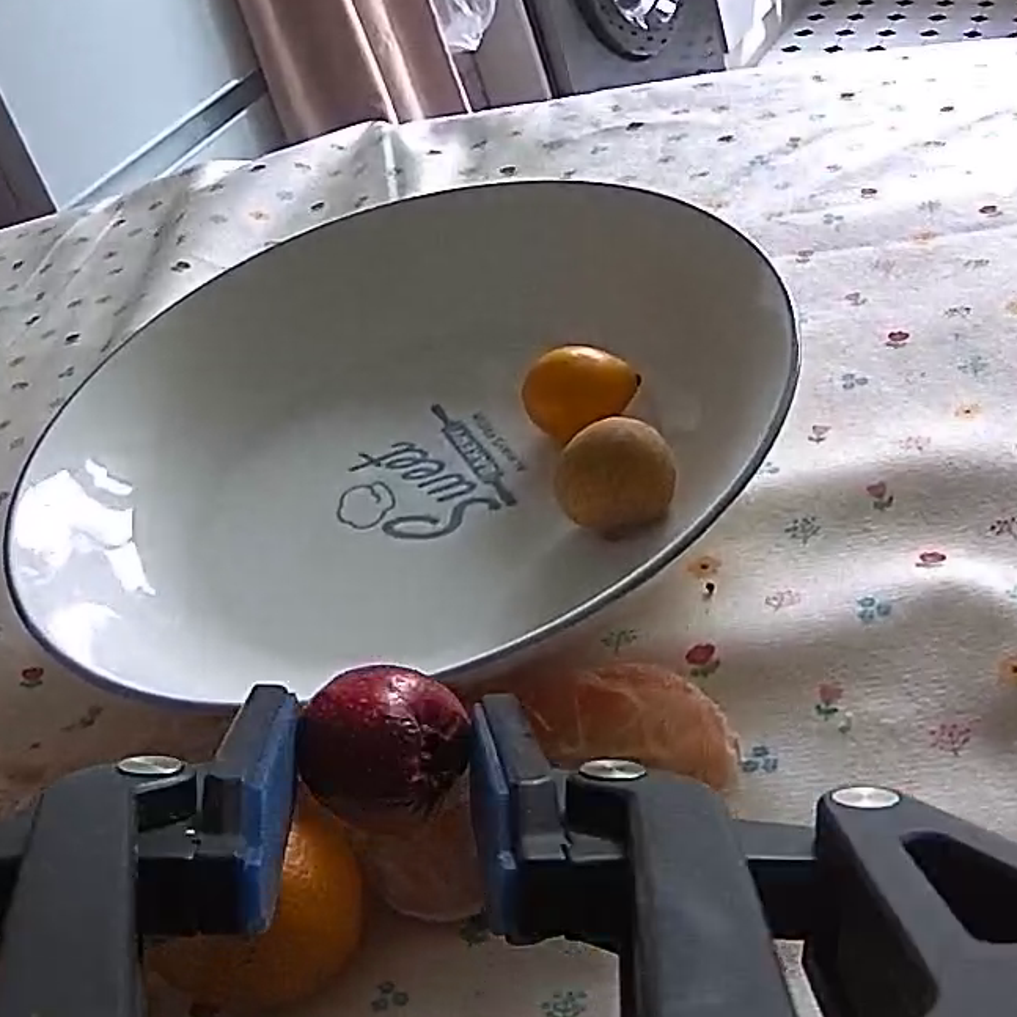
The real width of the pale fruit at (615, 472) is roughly three centimetres.
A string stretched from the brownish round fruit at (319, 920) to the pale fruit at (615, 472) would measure twelve centimetres.
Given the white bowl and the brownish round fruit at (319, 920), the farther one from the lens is the white bowl.
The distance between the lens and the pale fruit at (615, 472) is twenty-six centimetres.
